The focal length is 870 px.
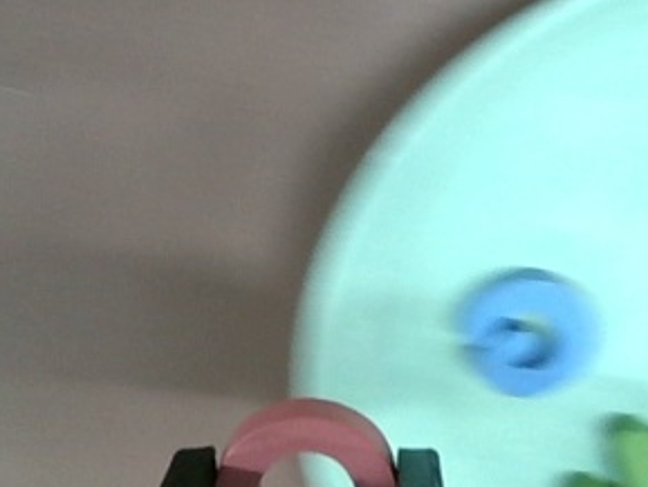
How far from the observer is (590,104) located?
0.197 meters

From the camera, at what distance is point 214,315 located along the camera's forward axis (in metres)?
0.223

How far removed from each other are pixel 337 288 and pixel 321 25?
6.0 cm

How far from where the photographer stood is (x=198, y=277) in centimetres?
21.9

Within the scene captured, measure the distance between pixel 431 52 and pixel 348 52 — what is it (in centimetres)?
1.9

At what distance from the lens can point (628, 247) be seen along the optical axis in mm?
210

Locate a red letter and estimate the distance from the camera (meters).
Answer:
(315, 429), 0.153 meters

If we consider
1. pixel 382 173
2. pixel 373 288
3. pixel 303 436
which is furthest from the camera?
pixel 373 288

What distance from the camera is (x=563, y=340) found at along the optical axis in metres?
0.212

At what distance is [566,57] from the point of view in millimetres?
189

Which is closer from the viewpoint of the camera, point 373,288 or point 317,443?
point 317,443

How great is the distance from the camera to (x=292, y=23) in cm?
19.7

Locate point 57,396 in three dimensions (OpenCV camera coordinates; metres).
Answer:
(-0.069, 0.039, 0.232)

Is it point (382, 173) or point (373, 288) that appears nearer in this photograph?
point (382, 173)

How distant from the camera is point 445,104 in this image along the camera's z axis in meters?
0.177

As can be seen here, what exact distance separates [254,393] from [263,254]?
3.9 cm

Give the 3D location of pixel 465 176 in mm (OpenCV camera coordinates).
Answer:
(33, -16, 202)

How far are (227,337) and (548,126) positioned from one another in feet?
0.313
